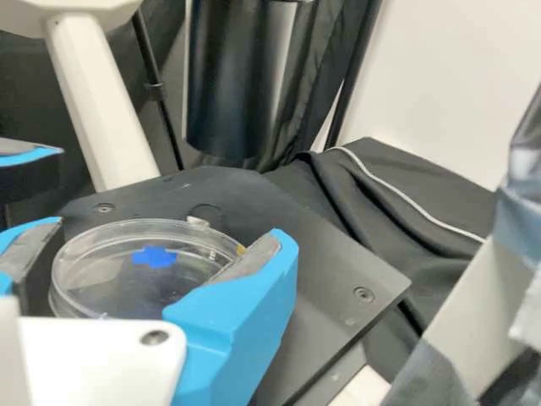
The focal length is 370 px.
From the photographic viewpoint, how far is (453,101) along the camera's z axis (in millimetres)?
769

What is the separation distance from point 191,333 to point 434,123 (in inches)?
33.22

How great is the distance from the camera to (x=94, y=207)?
0.253 meters

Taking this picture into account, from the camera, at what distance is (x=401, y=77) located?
829 mm

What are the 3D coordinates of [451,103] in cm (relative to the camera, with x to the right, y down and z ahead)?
(36.9, -20.6, 77.3)

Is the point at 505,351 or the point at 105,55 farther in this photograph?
the point at 105,55

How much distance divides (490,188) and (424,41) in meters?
0.334

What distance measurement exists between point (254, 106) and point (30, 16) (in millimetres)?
224

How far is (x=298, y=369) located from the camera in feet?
0.598

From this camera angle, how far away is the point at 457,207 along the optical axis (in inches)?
26.96

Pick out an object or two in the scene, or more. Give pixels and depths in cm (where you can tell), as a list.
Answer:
- black cylinder (240,85): 16.5 cm
- petri dish (127,280)
- blue cross (155,255)

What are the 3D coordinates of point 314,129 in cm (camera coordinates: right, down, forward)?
(11.3, -20.3, 102.1)

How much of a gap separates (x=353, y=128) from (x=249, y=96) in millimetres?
830

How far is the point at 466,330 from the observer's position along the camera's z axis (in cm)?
10.9

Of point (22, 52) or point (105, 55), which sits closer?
point (105, 55)

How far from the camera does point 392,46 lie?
0.823m

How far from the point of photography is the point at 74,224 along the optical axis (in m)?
0.236

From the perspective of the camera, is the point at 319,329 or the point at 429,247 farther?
the point at 429,247
